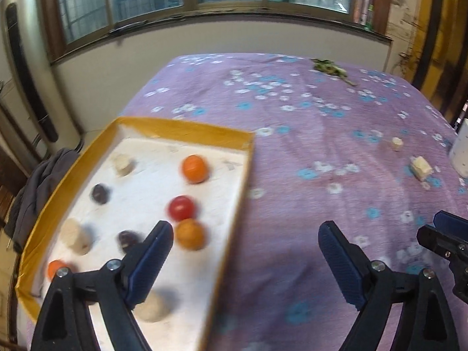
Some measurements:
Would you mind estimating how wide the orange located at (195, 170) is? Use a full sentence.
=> The width of the orange located at (195, 170) is 3.0 centimeters.
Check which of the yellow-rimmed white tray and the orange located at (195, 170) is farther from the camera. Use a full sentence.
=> Of the yellow-rimmed white tray and the orange located at (195, 170), the more distant from the viewpoint is the orange.
